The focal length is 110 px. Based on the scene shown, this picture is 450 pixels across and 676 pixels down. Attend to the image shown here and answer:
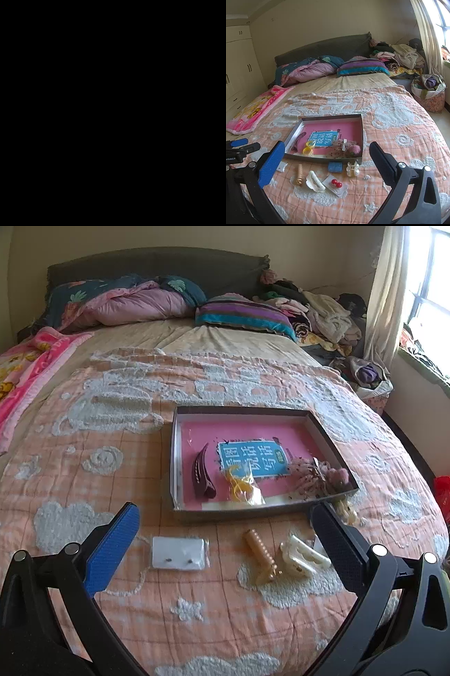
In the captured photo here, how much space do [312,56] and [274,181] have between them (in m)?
2.143

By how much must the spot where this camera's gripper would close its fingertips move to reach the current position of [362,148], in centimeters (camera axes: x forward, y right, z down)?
(17.7, 8.9, 7.2)

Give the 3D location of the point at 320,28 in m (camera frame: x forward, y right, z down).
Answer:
(1.700, -0.317, -1.775)

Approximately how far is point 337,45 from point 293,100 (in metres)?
1.556

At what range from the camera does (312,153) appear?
13.68 inches

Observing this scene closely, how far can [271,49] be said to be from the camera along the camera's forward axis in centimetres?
192.3

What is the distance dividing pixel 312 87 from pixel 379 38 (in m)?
1.805

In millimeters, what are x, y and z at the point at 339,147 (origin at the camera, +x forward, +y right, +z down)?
(341, 8, 118)

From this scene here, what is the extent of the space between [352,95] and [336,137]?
40.6cm

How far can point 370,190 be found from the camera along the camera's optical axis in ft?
0.721

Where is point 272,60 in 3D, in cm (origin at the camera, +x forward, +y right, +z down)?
(208.1, -162.6, -133.9)

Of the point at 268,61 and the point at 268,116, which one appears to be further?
the point at 268,61

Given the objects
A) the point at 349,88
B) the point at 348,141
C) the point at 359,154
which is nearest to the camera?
the point at 359,154

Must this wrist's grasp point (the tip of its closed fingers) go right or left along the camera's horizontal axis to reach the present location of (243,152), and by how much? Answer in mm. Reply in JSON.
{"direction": "left", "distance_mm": 162}

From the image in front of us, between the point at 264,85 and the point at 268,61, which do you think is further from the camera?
the point at 264,85

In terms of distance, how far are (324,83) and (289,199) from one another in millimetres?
1103

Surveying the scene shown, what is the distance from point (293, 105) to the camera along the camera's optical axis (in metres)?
0.769

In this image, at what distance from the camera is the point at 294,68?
1252 mm

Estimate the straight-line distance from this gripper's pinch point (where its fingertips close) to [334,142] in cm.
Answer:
23.7

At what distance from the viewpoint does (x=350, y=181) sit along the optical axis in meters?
0.256

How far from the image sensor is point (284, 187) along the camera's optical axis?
0.245 m

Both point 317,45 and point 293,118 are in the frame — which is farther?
point 317,45

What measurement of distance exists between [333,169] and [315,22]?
2.518 metres

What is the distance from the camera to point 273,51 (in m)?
1.947

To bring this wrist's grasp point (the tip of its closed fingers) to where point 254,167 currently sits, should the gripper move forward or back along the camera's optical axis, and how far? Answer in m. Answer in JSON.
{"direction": "back", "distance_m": 0.074}

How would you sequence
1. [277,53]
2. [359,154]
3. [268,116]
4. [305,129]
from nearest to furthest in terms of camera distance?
[359,154] → [305,129] → [268,116] → [277,53]

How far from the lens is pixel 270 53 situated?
196.9 centimetres
